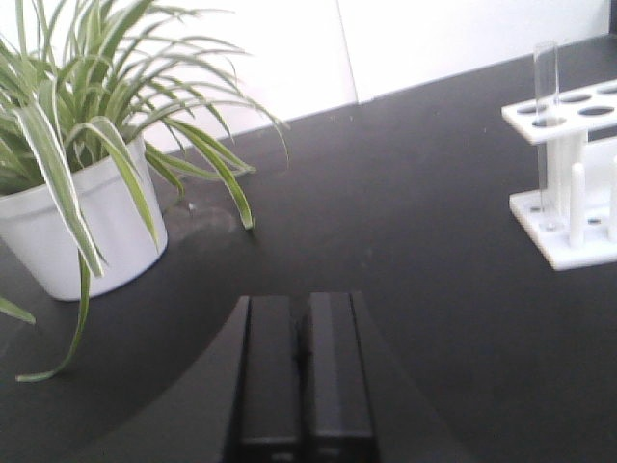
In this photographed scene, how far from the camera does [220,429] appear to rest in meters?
0.069

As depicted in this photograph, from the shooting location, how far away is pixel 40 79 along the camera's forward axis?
43.1 centimetres

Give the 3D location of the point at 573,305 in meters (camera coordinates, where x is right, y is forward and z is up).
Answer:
(0.179, 0.315, -0.063)

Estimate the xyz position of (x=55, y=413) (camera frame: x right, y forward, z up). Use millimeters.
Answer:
(-176, 346, -147)

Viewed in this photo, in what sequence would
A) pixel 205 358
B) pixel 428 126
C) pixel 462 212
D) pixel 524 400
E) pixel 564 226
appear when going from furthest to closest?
pixel 428 126 → pixel 462 212 → pixel 564 226 → pixel 524 400 → pixel 205 358

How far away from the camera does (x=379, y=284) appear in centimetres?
38.5

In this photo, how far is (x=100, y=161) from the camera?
1.423 ft

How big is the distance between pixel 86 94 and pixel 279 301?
1.280 feet

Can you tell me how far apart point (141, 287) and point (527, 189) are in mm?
385

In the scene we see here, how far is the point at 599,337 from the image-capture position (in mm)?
288

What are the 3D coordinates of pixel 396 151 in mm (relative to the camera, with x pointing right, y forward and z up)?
(126, 614, 74)

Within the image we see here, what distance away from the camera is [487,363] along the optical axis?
29.2 cm

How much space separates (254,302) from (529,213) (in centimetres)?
36.0

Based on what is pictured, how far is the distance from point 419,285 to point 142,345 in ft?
0.752

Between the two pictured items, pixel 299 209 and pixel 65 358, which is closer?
pixel 65 358

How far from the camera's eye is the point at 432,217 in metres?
0.453

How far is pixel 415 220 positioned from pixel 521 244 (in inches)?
3.90

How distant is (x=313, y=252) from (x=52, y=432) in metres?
0.249

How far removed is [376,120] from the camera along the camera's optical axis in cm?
74.6

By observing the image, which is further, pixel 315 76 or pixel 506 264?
pixel 315 76

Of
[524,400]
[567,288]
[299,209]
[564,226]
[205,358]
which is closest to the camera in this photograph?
[205,358]

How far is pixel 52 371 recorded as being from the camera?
1.262ft
